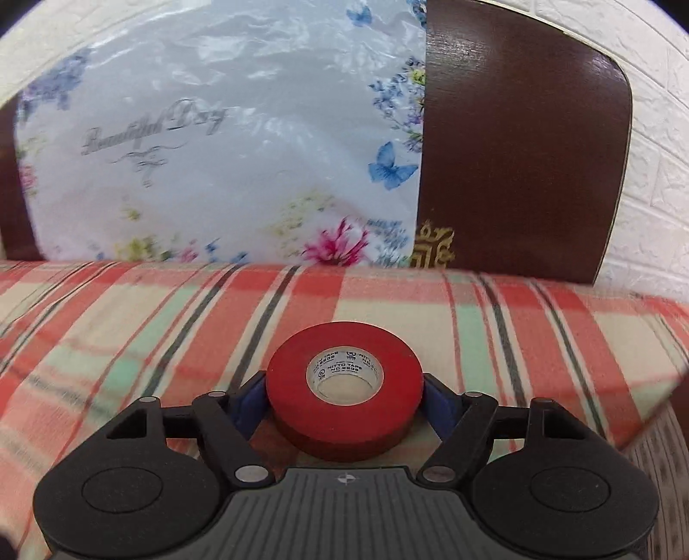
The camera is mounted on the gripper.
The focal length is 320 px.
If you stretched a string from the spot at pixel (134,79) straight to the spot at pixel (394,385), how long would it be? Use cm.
31.3 centimeters.
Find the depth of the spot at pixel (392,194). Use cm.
23.8 centimeters.
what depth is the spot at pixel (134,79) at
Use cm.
17.9 centimeters.
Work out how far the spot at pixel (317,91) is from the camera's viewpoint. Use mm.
196 millimeters.
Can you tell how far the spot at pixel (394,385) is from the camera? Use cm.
11.8 centimeters.
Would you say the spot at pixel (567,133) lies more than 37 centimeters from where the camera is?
No.
